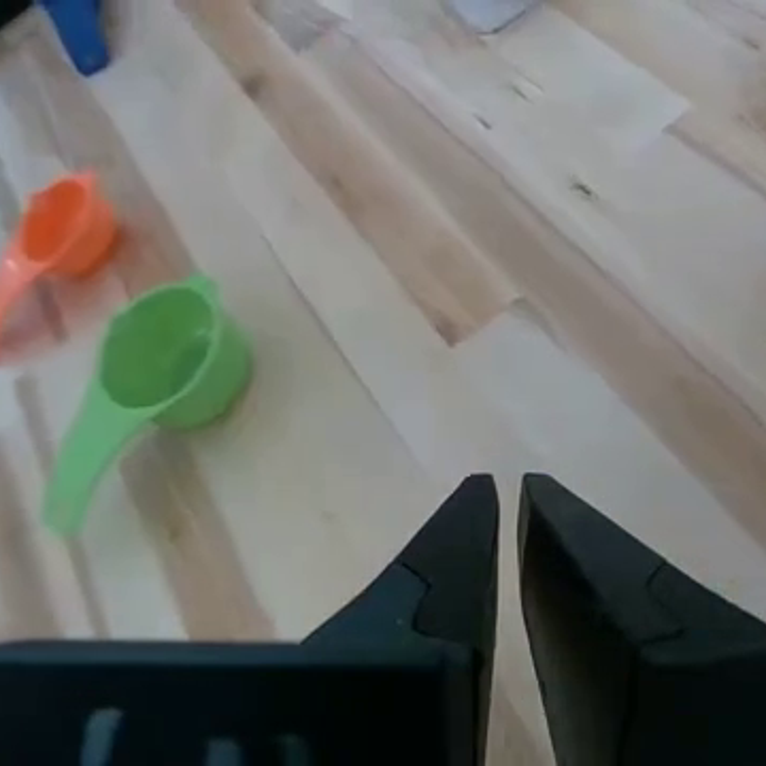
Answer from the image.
To set a cup down right next to the orange cup, which side of the image should it go on, left or right?
[A] right [B] left
[B] left
Would pulling the orange cup to the left bring it closer to the centre of the photo?
[A] yes [B] no
[B] no
